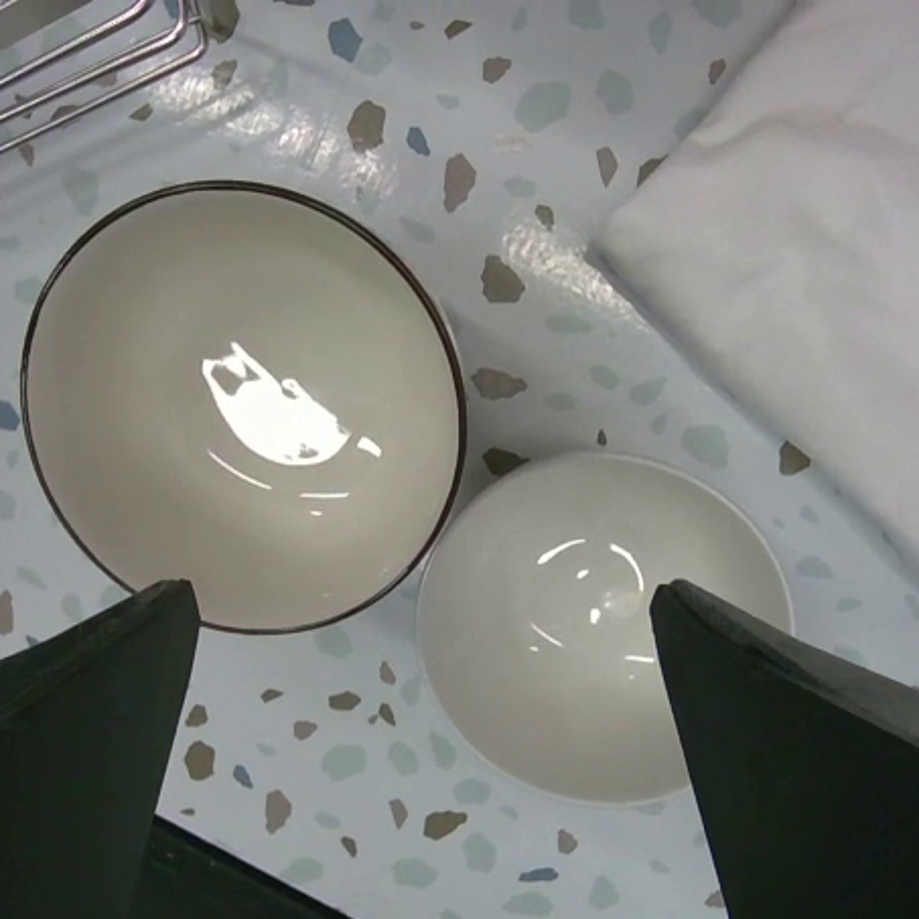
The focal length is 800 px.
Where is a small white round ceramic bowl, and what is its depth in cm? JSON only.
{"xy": [536, 640], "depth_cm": 32.2}
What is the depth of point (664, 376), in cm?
30.0
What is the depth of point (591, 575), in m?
0.314
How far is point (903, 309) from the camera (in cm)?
26.2
